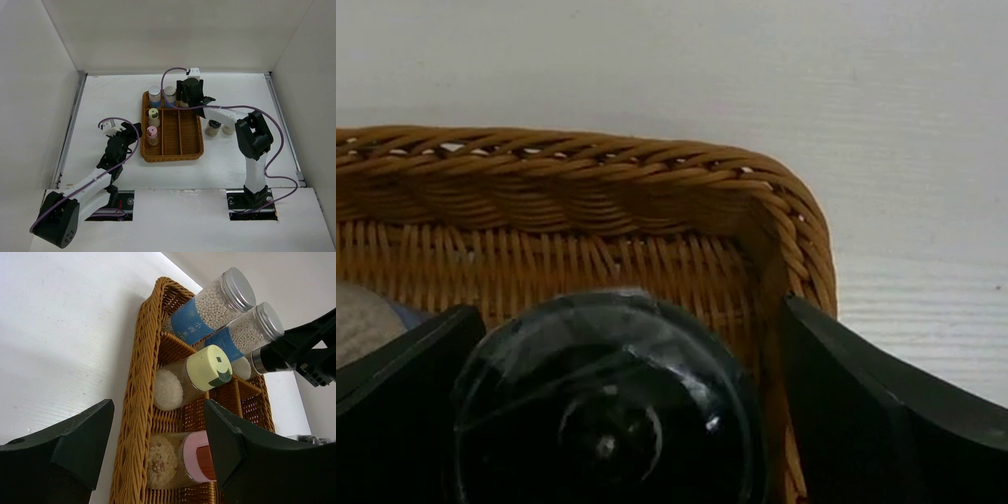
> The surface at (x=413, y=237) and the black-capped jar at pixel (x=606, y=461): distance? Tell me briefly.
Around 188 millimeters, point to point.
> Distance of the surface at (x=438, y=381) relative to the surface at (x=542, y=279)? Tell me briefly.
Close to 143 millimeters.
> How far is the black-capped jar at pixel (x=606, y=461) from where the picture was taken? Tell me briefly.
The camera is 107 millimeters from the black-capped jar at pixel (x=606, y=461).
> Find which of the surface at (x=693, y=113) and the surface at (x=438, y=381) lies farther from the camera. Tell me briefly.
The surface at (x=693, y=113).
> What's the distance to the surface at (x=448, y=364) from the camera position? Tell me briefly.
Looks like 123 millimeters.
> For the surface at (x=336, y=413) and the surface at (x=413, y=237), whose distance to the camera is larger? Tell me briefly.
That's the surface at (x=413, y=237).
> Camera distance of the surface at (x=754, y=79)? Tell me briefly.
The surface at (x=754, y=79) sits about 290 millimeters away.
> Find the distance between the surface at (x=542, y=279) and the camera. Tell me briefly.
260 millimeters from the camera.
